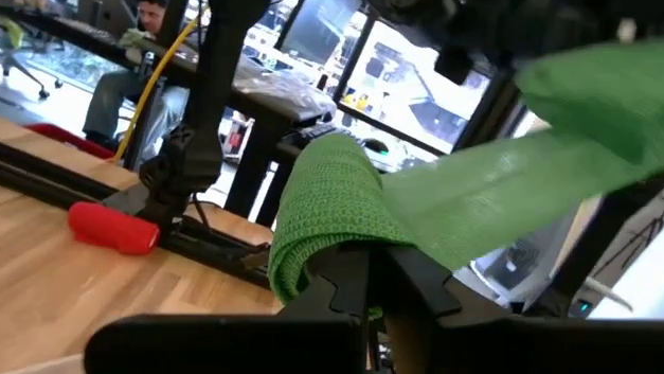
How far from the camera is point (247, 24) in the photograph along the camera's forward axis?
0.439m

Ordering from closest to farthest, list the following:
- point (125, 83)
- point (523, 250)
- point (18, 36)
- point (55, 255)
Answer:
1. point (55, 255)
2. point (523, 250)
3. point (125, 83)
4. point (18, 36)

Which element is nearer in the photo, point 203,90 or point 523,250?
point 203,90

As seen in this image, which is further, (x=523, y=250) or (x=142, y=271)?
(x=523, y=250)

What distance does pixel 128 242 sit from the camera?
0.456 m

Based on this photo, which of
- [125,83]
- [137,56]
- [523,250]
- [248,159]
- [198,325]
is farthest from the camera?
[125,83]

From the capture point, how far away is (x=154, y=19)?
2.019 metres

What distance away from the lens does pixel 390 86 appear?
3268 mm

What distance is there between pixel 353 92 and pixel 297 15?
2.572m

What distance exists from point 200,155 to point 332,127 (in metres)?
0.730

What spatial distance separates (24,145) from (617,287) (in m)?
3.853

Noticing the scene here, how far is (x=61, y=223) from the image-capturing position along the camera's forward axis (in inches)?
18.18

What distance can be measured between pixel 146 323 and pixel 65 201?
580 millimetres

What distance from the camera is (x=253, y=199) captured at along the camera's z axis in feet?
3.042

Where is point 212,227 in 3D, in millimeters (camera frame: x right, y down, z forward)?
(-208, 70, 596)

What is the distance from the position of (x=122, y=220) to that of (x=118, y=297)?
0.109 metres

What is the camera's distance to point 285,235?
99 mm

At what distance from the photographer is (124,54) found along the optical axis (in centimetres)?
156.7

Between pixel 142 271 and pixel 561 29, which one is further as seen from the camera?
pixel 142 271

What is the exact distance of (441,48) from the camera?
1.010 ft

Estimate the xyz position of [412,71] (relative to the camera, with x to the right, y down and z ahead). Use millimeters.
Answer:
(760, -1090, 3227)

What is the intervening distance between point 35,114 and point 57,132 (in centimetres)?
68.9

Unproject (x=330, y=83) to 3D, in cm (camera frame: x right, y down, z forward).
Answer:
(-1.0, -98.8, 326.6)
